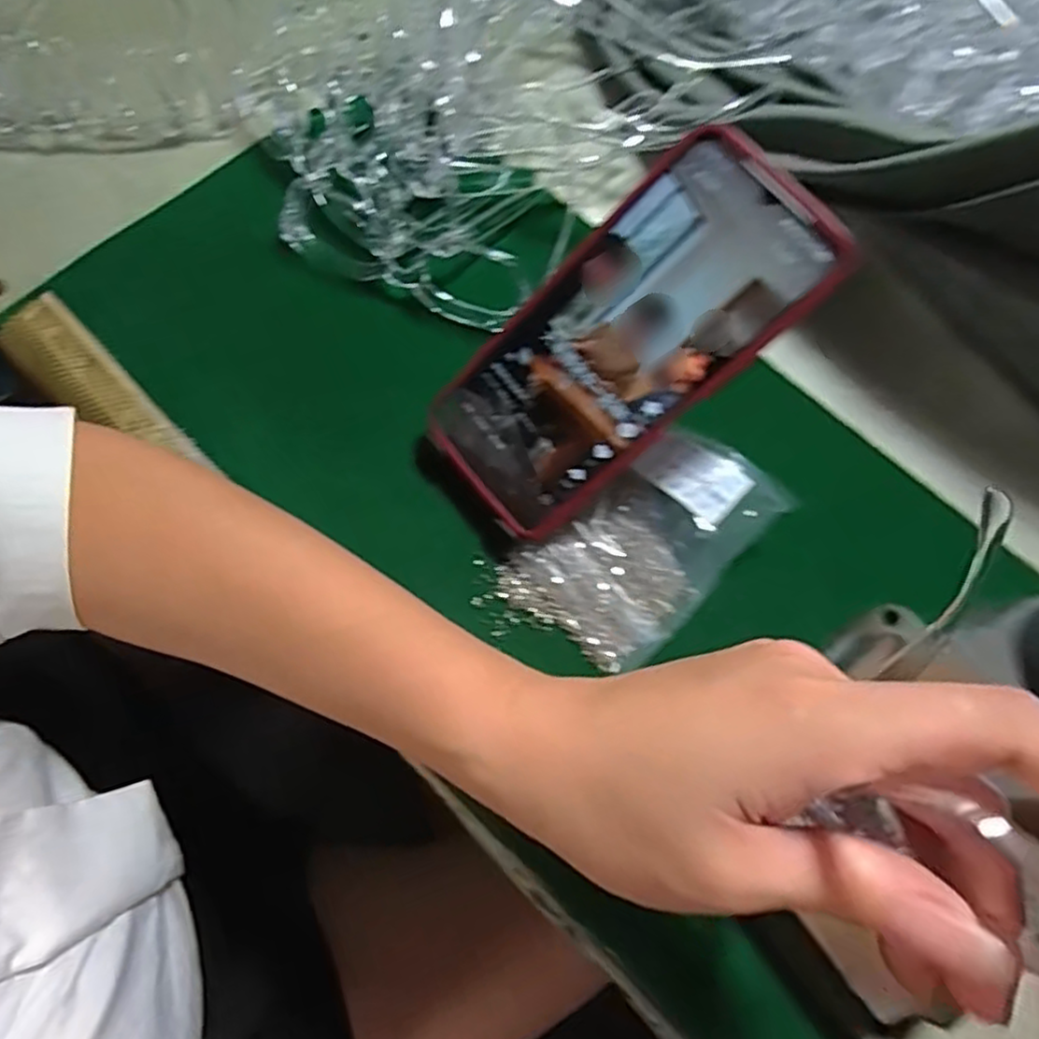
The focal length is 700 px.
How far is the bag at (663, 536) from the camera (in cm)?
31.9
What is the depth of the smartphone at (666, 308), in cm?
29.0
